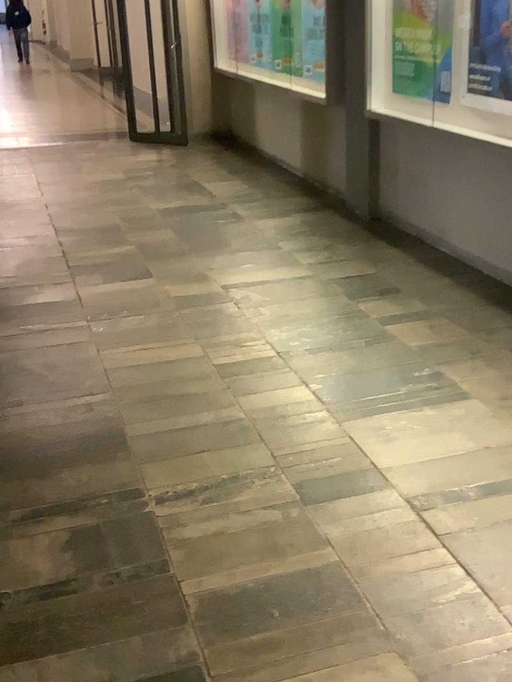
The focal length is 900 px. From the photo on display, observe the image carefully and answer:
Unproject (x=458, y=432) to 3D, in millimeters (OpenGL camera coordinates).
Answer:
(736, -333, -3245)

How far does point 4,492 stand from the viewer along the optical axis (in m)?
3.01

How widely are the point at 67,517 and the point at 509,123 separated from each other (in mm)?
3019

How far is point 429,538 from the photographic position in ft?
8.63

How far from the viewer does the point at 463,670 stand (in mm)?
2108

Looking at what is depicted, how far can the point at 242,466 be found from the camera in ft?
10.1

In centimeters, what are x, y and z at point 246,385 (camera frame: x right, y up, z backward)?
(-4, -18, -373)

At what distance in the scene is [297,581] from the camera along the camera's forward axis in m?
2.47

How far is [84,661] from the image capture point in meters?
2.21

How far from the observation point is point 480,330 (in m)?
4.22

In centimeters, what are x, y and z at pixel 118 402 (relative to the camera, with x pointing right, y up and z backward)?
(-54, -25, -363)

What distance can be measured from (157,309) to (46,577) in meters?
2.28

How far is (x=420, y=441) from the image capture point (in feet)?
10.5

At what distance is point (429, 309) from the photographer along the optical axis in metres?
4.53
